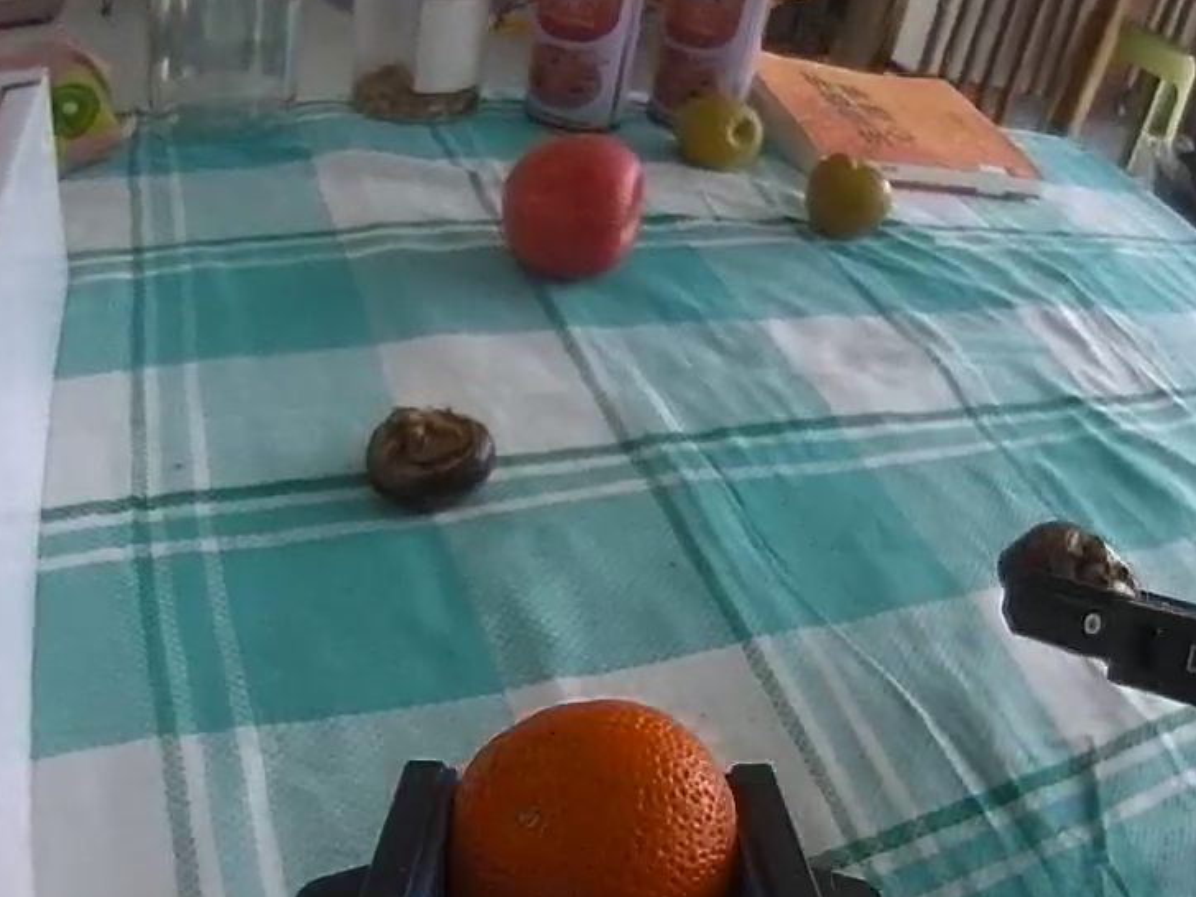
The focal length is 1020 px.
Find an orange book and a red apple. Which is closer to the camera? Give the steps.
Orange book: at (918, 129), depth ≈ 66.0 cm
Red apple: at (571, 196), depth ≈ 42.8 cm
Depths: 42.8 < 66.0
Answer: red apple
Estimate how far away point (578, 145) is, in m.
0.429
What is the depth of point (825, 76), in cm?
68.6
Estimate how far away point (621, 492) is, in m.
0.365
